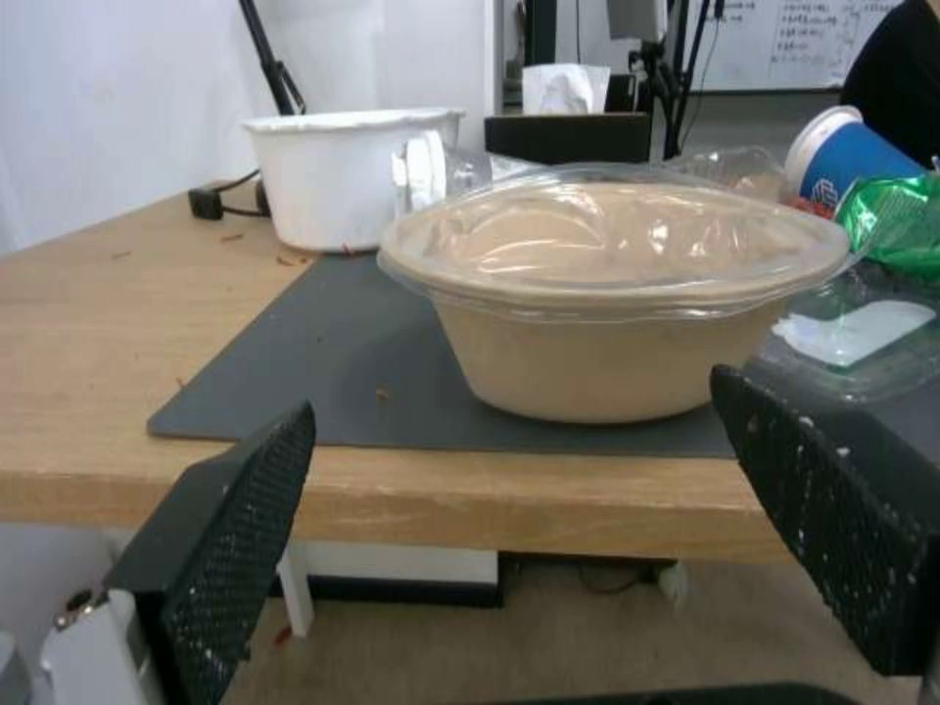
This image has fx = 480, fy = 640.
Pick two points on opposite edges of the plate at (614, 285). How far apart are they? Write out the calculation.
Actual size ≈ 13.3 cm
Edge pixels: (614, 164), (614, 422)
Size in the image = 422 − 164 = 258 px
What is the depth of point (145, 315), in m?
0.359
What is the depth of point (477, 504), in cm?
19.5
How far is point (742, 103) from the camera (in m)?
2.439
